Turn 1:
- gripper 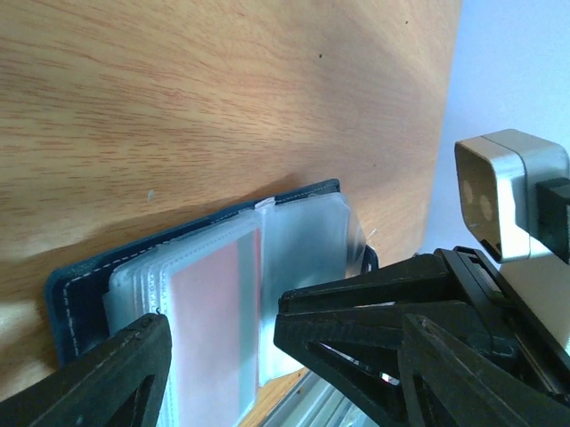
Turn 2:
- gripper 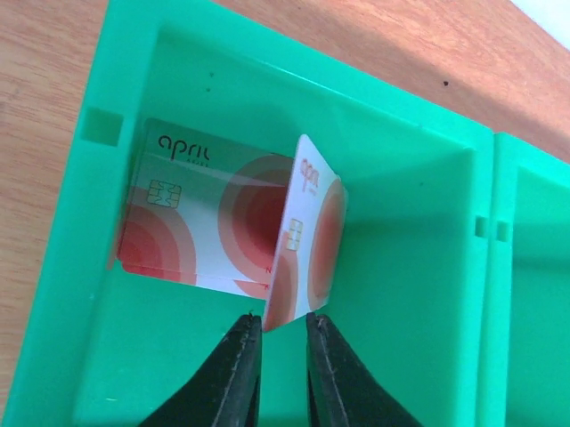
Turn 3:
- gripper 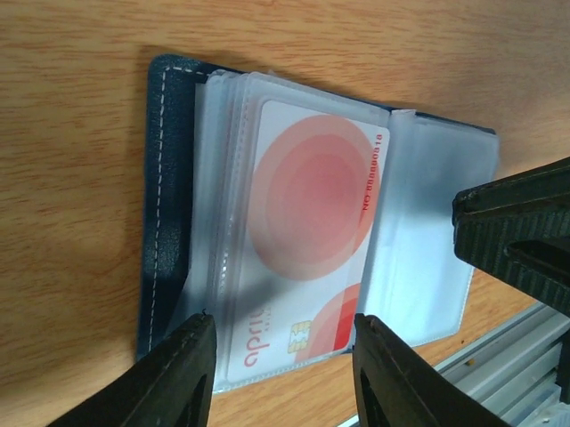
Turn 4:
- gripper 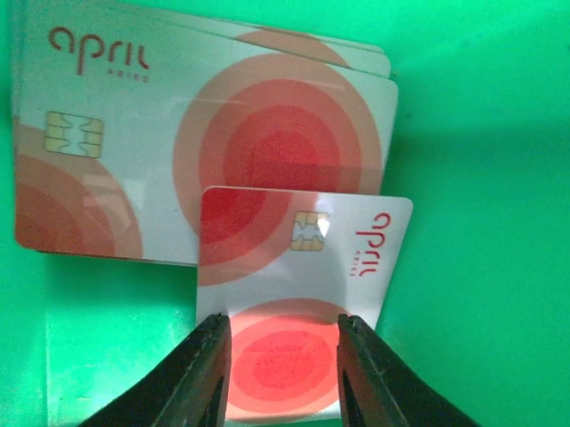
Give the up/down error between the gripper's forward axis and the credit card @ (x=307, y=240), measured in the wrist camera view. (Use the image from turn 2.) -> 1.3 centimetres up.
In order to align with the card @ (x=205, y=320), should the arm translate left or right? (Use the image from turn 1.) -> Left.
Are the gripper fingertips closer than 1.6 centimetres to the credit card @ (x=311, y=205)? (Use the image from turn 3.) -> No.
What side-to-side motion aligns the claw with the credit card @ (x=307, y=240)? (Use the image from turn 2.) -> 0.7 centimetres to the right.
